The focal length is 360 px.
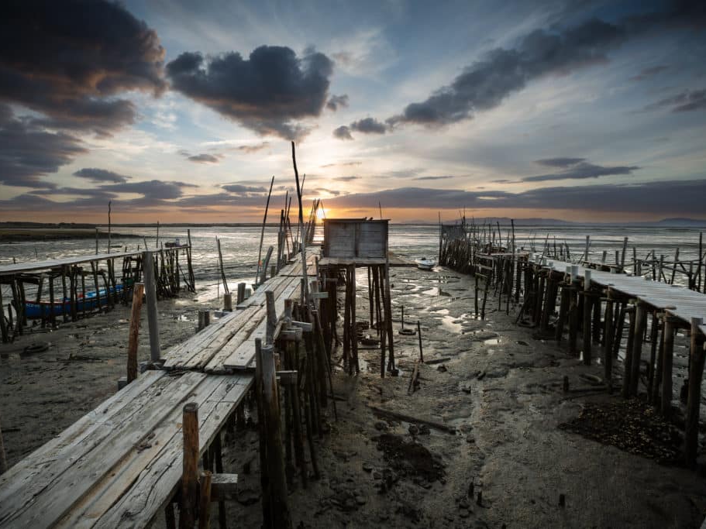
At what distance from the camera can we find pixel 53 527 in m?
2.40

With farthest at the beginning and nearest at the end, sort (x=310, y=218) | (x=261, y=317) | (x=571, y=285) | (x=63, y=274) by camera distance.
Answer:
(x=310, y=218) > (x=63, y=274) > (x=571, y=285) > (x=261, y=317)

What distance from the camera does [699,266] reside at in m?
16.4

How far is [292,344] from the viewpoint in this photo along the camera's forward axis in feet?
21.9

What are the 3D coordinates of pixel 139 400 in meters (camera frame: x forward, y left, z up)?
(4.09, 2.48, -1.58)

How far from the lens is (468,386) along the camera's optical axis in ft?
29.6

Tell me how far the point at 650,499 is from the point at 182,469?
21.3 ft

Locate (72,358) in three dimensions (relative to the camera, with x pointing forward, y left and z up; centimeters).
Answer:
(1046, 839, -283)

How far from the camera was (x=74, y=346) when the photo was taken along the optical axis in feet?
38.4

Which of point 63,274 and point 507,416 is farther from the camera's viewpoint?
point 63,274

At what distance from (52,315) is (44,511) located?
15139 millimetres

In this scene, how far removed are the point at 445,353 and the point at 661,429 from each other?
205 inches

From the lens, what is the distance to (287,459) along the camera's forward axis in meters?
5.72

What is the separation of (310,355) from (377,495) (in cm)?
262

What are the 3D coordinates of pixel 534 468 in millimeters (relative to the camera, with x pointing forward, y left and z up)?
(6066, -3020, -3410)

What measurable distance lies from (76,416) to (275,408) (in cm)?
597

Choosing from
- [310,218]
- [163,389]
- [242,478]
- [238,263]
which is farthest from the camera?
[238,263]

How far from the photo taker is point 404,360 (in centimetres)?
1060

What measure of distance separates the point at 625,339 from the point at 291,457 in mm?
12252

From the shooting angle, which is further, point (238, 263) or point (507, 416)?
point (238, 263)

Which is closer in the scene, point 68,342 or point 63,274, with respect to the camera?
point 68,342

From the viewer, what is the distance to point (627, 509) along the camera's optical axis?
5.22m

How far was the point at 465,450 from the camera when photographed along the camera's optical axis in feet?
21.5
